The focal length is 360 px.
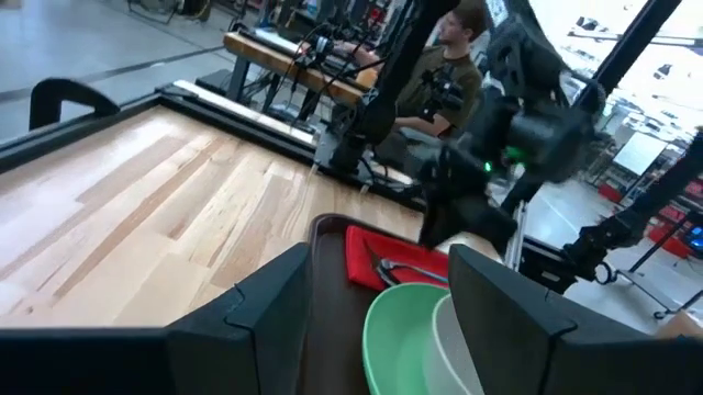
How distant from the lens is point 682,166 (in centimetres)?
69.6

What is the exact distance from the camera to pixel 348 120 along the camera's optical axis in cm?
67.9

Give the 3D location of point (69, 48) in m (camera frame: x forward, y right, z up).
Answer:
(2.832, -2.286, 1.225)

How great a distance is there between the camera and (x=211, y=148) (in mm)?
598

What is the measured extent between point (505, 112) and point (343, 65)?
4.944 ft

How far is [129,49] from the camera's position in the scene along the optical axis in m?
3.35

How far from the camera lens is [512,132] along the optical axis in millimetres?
384

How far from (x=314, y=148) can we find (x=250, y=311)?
2.261 ft

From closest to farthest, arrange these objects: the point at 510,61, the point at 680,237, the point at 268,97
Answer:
the point at 510,61 < the point at 268,97 < the point at 680,237

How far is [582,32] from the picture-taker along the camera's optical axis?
171.29 inches

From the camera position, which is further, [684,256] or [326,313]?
[684,256]

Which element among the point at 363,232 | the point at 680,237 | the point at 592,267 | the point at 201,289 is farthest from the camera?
the point at 680,237

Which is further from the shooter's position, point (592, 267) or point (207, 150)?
point (592, 267)

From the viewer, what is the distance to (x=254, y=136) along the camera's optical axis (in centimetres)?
68.5

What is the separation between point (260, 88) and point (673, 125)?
184.81 inches

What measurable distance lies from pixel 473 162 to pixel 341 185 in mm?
328

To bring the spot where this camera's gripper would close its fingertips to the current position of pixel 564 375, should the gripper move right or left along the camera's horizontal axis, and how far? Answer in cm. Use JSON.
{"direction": "right", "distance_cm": 2.4}

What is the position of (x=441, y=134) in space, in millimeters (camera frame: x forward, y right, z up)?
(1830, 448, 342)

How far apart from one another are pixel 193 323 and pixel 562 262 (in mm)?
905

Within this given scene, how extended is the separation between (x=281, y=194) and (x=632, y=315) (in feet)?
12.46

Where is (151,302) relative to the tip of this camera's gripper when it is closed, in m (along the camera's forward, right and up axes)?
(0.204, -0.190, -0.071)

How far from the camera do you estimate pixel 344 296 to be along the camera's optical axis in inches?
16.71

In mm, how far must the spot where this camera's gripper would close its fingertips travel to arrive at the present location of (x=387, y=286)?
372

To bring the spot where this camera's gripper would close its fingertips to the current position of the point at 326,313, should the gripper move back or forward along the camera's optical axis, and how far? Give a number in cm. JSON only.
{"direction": "forward", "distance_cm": 28.0}

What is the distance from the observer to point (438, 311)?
1.176 feet

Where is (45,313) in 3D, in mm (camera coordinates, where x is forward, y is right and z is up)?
(269, -236, -86)

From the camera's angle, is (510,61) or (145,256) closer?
(145,256)
